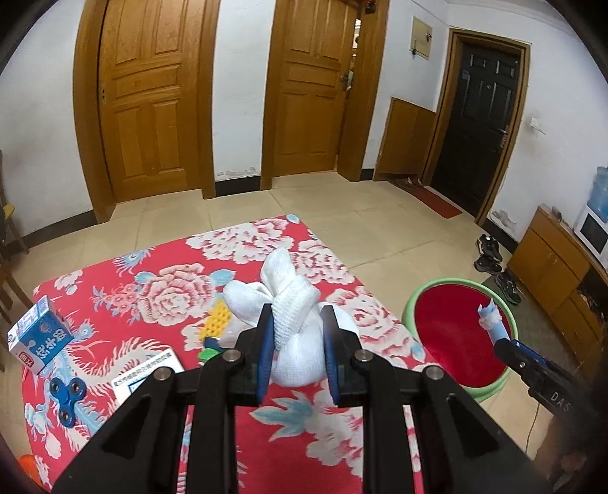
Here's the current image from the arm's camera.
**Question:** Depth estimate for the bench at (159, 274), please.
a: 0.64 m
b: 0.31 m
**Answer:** b

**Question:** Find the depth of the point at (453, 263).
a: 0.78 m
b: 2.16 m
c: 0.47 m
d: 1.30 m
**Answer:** d

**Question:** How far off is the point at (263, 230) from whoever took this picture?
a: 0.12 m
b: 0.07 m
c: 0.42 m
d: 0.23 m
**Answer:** c

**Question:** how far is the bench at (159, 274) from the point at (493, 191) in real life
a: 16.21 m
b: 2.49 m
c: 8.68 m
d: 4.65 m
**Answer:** b

